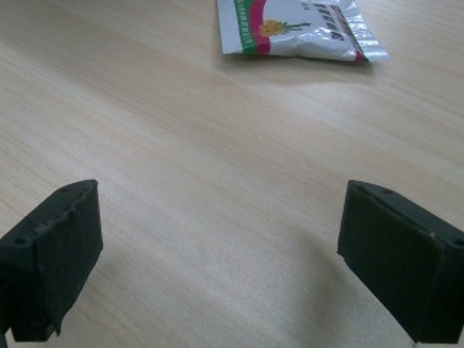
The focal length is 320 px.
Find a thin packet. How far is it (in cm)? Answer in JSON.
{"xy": [292, 28], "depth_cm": 16.0}
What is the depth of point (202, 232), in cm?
11.2
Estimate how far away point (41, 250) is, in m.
0.06
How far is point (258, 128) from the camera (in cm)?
13.9
